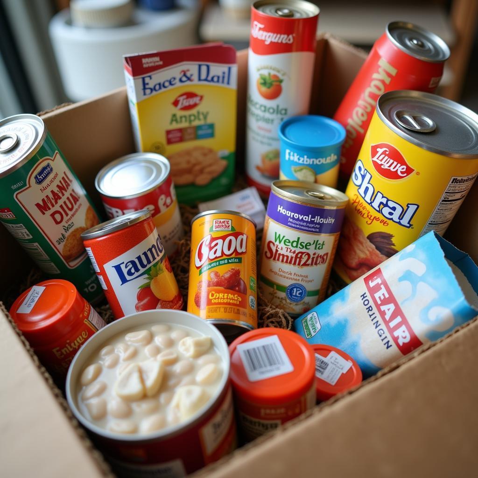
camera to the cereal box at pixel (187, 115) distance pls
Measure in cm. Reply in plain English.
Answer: About 67.3 centimeters.
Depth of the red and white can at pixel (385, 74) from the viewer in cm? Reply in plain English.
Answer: Approximately 61.0 centimeters.
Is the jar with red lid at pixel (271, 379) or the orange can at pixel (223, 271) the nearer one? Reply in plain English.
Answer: The nearer one is the jar with red lid.
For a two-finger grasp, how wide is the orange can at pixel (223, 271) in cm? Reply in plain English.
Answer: It measures about 5.7 centimeters.
